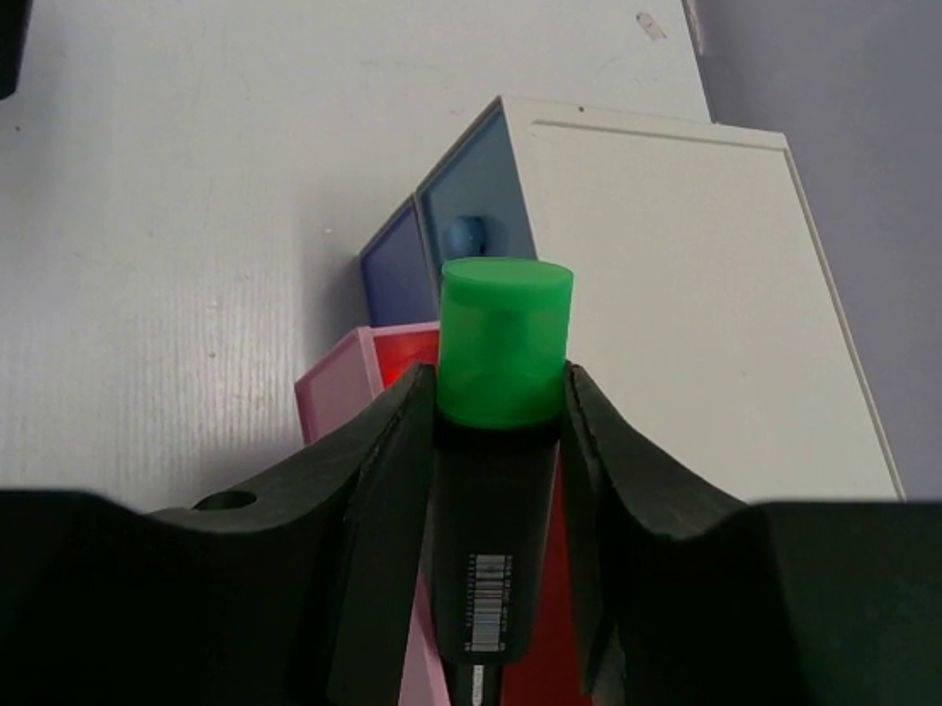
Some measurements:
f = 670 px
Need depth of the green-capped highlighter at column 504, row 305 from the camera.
125 mm.
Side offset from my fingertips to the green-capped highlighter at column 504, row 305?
Right by 2 mm.
